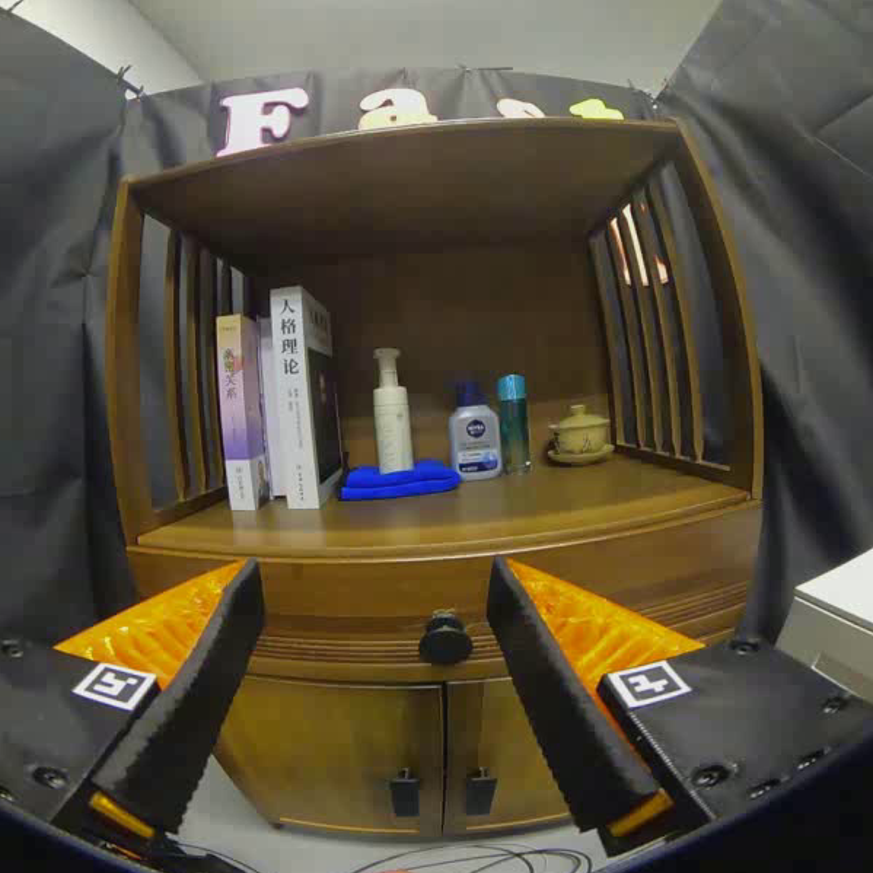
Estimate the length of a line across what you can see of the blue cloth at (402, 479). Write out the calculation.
True span ≈ 12.7 cm
Edges: (341, 486), (456, 473)
Span in the image = √((456 - 341)² + (486 - 473)²) = 116 px
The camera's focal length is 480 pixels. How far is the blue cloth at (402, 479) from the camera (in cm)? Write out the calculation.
Depth = focal length × true span / span in the image = 480 × 12.7 / 116 = 52.6 cm
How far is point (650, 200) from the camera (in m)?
0.444
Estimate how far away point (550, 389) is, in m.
0.667
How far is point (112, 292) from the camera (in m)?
0.366
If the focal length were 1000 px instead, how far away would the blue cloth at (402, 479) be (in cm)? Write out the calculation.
Depth = focal length × true span / span in the image = 1000 × 12.7 / 116 = 109.5 cm
